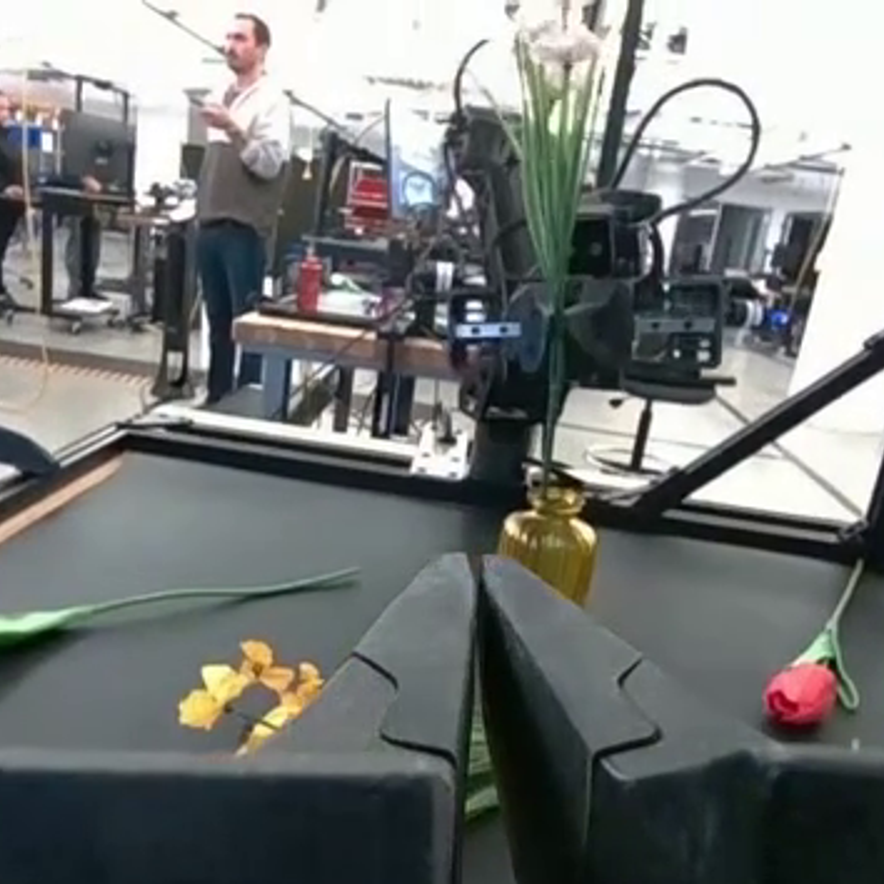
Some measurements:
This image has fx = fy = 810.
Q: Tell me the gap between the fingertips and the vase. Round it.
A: 40 centimeters
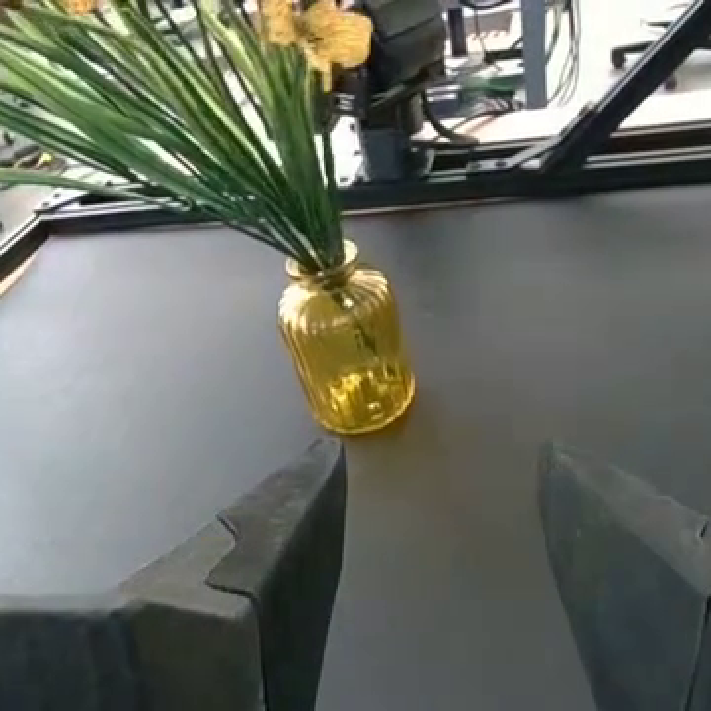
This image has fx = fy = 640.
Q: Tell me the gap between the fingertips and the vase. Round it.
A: 20 centimeters
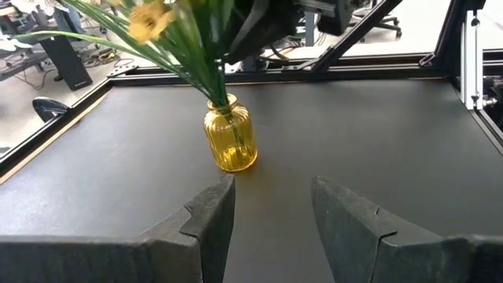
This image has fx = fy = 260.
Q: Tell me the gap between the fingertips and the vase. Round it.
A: 20 centimeters
